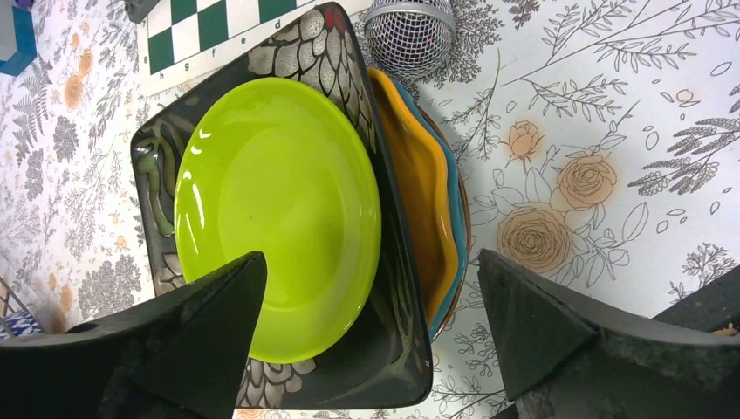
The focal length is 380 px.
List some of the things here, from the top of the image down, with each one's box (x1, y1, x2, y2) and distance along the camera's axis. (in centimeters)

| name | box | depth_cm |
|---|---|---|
| green white chessboard | [137, 0, 372, 95] | 34.8 |
| metal mesh cup | [365, 0, 456, 81] | 19.5 |
| orange plate | [368, 69, 458, 326] | 18.1 |
| green plate | [175, 78, 380, 364] | 20.3 |

